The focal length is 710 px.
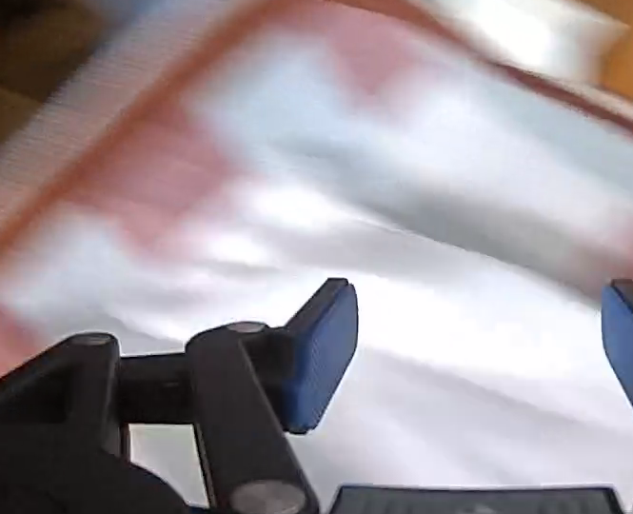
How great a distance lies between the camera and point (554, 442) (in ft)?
0.967

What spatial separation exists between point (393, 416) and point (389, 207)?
0.367 feet

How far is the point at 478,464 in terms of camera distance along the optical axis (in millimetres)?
299

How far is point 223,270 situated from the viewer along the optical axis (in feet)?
1.210

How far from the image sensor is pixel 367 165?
0.382 meters

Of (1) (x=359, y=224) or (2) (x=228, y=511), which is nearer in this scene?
(2) (x=228, y=511)

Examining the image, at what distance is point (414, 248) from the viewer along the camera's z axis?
1.174 ft

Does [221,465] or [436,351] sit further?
[436,351]

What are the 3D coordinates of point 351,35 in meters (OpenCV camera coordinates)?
(0.018, -0.127, 0.399)

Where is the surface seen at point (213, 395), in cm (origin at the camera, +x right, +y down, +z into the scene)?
(-1.3, 1.8, 8.9)

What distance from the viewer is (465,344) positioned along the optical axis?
1.076 ft

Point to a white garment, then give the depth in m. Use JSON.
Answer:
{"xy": [465, 379], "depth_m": 0.320}

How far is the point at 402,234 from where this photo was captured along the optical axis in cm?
36.2

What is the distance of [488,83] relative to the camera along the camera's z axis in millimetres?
397

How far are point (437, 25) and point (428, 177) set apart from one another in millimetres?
103

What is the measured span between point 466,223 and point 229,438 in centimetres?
29.2

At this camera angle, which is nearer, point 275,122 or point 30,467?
point 30,467

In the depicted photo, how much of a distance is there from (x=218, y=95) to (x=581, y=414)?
0.804 ft
